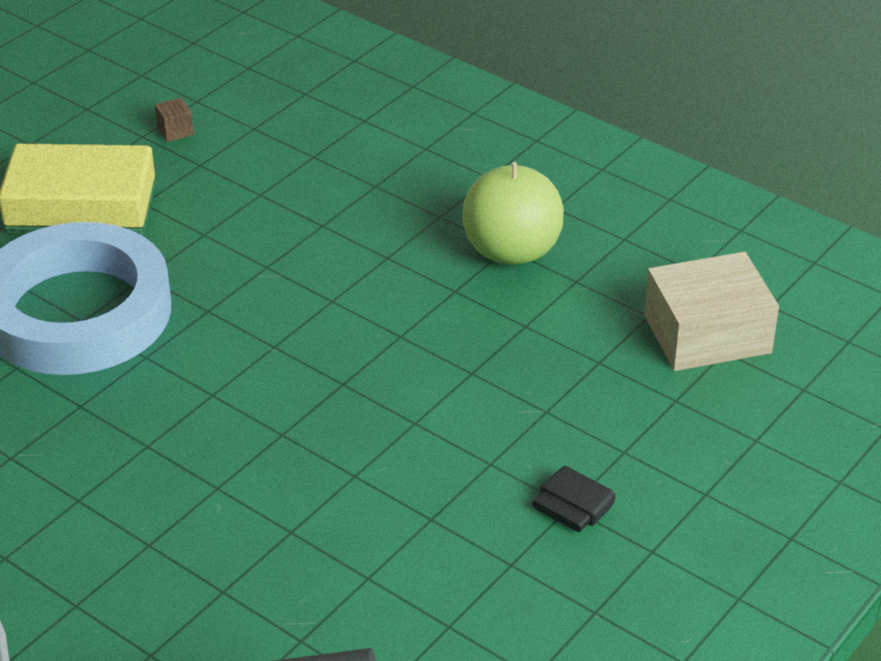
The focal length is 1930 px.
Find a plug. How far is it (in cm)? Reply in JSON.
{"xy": [573, 499], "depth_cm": 101.0}
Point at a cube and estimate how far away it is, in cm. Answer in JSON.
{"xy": [174, 119], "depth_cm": 126.3}
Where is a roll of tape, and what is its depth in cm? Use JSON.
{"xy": [93, 334], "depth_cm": 108.9}
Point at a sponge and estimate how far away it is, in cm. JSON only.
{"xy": [77, 186], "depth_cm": 118.4}
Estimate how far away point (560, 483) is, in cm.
101.9
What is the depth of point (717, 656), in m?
0.94
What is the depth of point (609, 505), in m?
1.01
